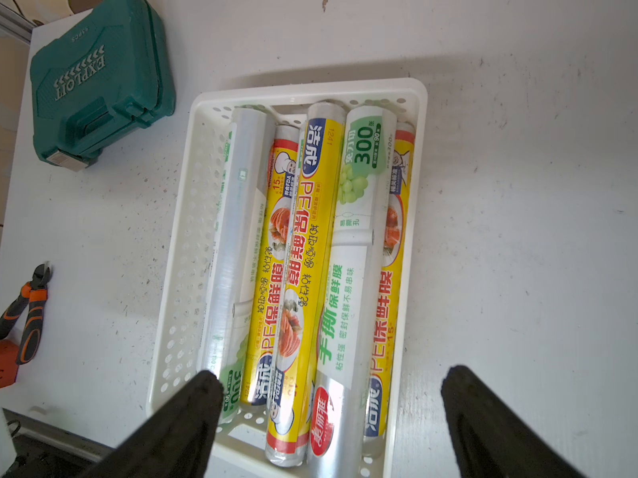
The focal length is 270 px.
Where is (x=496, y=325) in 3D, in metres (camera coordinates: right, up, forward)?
(0.176, -0.080, 0.264)

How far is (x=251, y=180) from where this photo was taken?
11.25 inches

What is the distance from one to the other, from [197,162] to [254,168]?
8.1 centimetres

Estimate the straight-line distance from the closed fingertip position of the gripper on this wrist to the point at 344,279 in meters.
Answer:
0.139

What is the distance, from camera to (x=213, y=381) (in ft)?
0.321

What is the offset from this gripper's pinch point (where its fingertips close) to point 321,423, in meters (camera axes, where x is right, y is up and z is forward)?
(0.000, -0.098, 0.135)

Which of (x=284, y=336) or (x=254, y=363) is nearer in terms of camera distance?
(x=284, y=336)

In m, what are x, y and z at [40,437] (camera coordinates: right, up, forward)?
(-0.460, -0.306, 0.456)

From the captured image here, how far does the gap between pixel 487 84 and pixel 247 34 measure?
336mm

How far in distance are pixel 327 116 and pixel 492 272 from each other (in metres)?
0.219

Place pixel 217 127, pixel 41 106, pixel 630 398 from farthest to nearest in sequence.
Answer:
pixel 41 106 > pixel 217 127 > pixel 630 398

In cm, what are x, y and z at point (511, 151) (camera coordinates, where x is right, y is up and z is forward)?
(19.8, 8.3, 27.1)

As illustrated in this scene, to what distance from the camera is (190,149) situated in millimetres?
306

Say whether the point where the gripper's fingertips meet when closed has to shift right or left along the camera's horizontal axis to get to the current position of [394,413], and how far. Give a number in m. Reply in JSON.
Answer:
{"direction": "right", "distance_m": 0.057}

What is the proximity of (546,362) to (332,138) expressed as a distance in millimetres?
281

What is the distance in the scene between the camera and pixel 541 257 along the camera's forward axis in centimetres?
25.6

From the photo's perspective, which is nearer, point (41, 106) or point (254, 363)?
point (254, 363)

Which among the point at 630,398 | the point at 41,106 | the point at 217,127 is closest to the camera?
the point at 630,398

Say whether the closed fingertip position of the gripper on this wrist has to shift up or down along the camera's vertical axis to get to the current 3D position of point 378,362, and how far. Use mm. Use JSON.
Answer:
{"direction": "down", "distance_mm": 61}

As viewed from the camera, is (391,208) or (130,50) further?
(130,50)

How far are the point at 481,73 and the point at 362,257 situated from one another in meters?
0.237

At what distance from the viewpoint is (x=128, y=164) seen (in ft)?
1.453

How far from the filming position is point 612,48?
0.253 m

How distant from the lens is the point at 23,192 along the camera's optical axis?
523 mm

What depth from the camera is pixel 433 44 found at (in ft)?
1.009

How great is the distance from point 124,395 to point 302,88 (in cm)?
46.8

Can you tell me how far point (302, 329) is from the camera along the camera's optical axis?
0.244 meters
